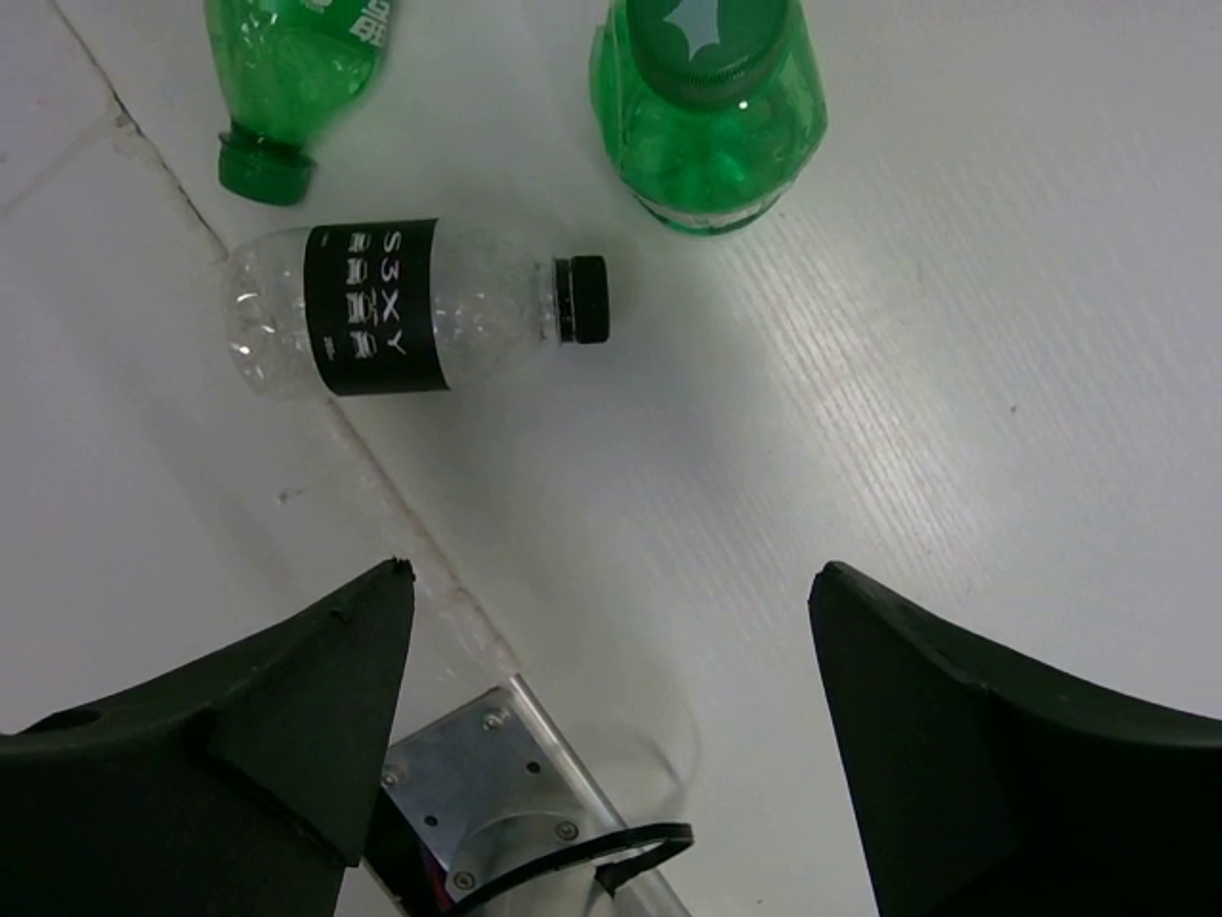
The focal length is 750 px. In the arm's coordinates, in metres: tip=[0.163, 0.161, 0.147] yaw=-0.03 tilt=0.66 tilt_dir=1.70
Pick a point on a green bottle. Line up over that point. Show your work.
Green bottle: at (707, 90)
Spot straight below the gripper: (663, 437)
Offset right in the picture ≈ 0.017 m
Offset up in the picture ≈ 0.091 m
Picture right, in the arm's axes = (cos(yaw), sin(yaw)) = (cos(-0.03), sin(-0.03)) = (1.000, -0.030)
Picture up, in the arm's axes = (-sin(yaw), cos(yaw)) = (0.030, 1.000)
Move = offset right × picture right + offset up × picture up = 0.017 × (1.000, -0.030) + 0.091 × (0.030, 1.000) = (0.020, 0.090) m
New position = tip + move = (0.163, 0.161) + (0.020, 0.090) = (0.183, 0.251) m
Distance to move = √(0.020² + 0.090²) = 0.092 m
Already lined up (within 0.02 m)? 0.092 ≥ 0.02, so no
